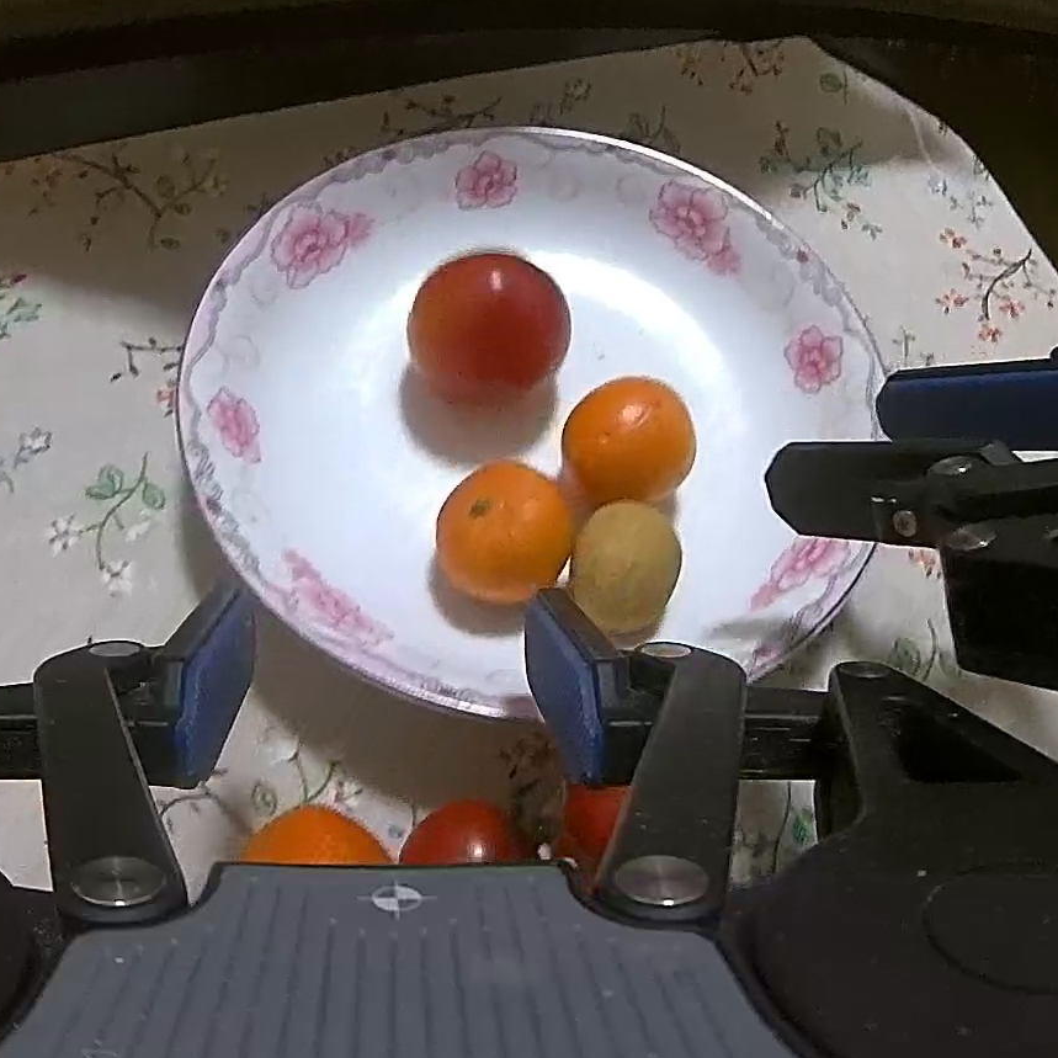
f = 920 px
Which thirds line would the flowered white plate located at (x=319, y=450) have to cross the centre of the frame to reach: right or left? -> Right.
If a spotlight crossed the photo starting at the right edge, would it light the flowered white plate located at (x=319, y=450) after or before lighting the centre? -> After.
